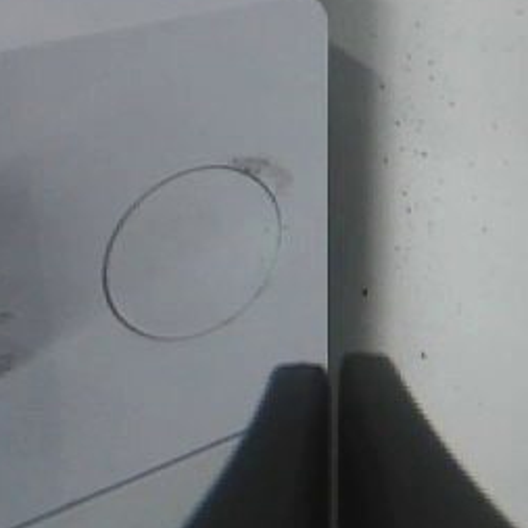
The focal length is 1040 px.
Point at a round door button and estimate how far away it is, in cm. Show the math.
Pixel: (190, 249)
Edge pixels: (127, 327), (260, 180)
Span in pixels = sqrt((260 - 127)^2 + (327 - 180)^2) = 198 px
Actual span: about 3.5 cm
Distance from the camera = focal length * actual span / span in pixels = 1040 * 3.5 / 198 = 18.4 cm
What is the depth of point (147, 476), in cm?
20.1
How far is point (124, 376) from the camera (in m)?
0.187
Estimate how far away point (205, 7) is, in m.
0.173
